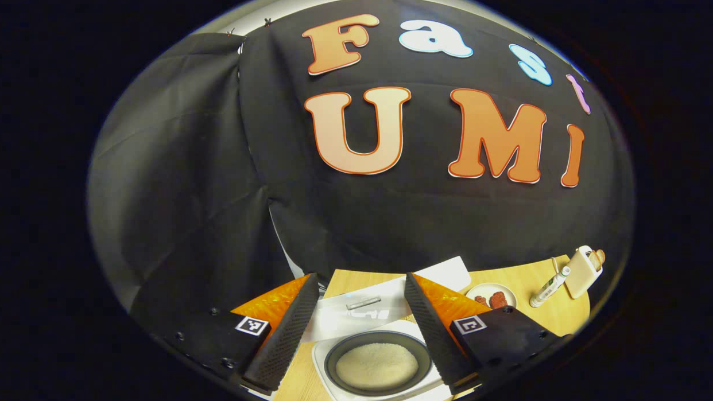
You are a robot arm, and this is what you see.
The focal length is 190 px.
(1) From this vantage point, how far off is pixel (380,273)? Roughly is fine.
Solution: 65 centimetres.
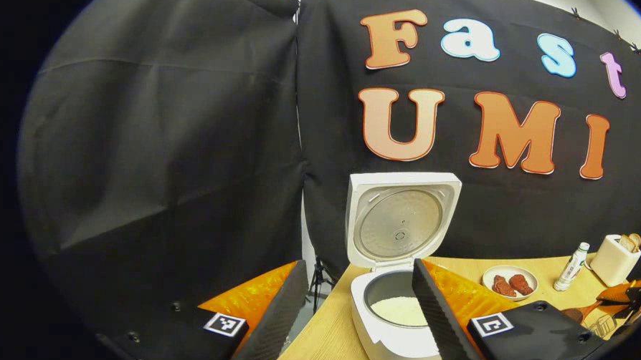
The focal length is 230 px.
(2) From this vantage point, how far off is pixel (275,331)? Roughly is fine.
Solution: 9 centimetres.
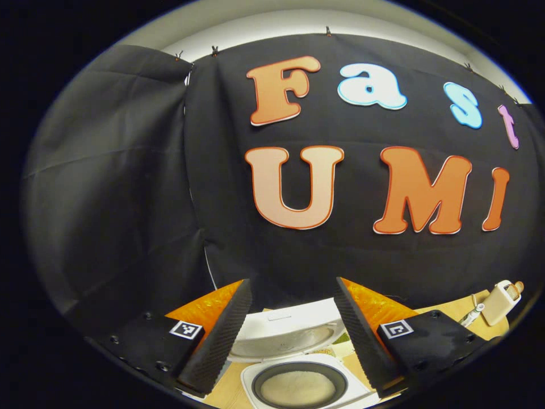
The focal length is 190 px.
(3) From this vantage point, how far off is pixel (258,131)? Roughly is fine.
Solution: 59 centimetres.
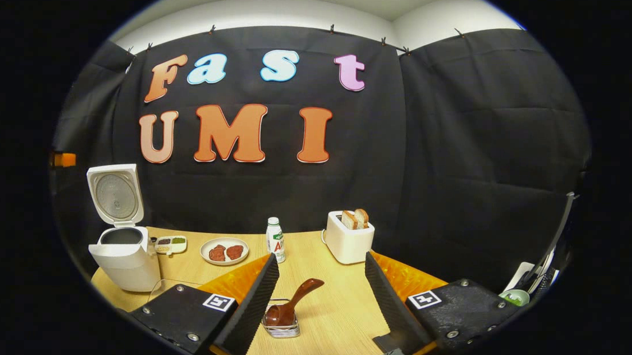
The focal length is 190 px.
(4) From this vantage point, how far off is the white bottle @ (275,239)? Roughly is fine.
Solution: 58 centimetres.
